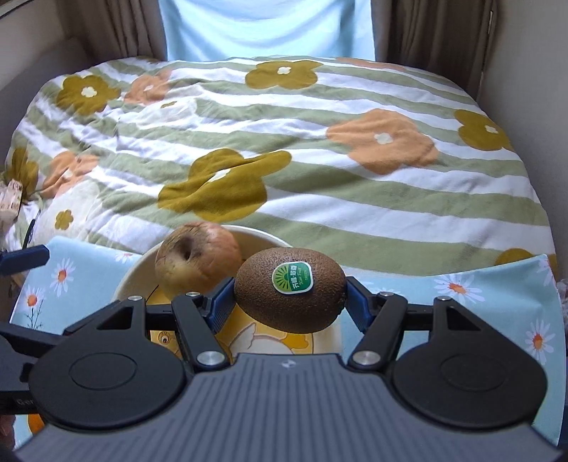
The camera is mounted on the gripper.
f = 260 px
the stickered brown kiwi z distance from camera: 114 mm
